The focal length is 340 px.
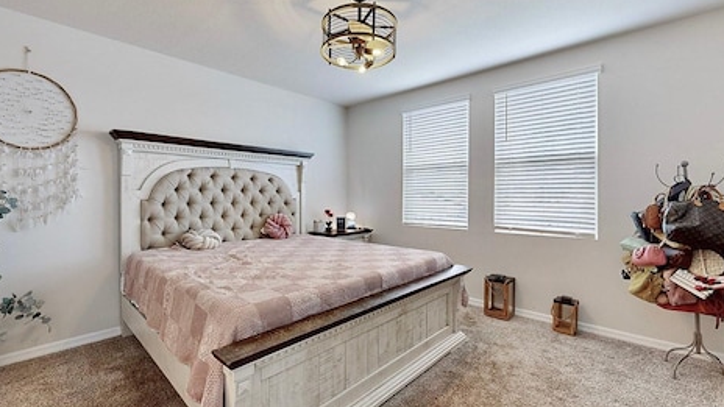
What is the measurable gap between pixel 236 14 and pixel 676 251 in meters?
3.32

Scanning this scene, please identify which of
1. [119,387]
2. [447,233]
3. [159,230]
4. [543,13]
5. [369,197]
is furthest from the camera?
[369,197]

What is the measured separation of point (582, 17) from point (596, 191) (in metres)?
1.40

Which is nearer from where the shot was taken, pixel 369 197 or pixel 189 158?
pixel 189 158

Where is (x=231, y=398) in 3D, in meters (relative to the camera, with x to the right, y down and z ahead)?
(-0.52, 0.76, 1.33)

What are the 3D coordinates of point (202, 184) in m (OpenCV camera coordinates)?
(-1.60, -0.19, 3.30)

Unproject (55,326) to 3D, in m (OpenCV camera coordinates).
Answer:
(-2.37, 0.94, 2.53)

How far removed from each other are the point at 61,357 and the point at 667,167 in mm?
4776

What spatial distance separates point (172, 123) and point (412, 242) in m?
2.95

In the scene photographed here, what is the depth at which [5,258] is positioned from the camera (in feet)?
7.60

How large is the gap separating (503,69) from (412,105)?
3.56ft

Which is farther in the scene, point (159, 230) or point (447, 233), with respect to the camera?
point (447, 233)

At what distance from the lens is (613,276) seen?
3002 millimetres

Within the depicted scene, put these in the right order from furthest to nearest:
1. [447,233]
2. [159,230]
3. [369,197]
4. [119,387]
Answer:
[369,197] > [447,233] > [159,230] > [119,387]

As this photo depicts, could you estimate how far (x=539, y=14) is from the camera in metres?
2.53

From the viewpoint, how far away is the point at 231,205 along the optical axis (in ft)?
11.5

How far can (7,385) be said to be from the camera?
204 centimetres

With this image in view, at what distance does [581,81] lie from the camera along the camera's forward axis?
3125 millimetres

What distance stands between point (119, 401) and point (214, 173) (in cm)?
207

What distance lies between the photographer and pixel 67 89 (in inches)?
100

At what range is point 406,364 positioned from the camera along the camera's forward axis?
7.35ft

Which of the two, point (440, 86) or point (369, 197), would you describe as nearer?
point (440, 86)

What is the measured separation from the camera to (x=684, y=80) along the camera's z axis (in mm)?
2686
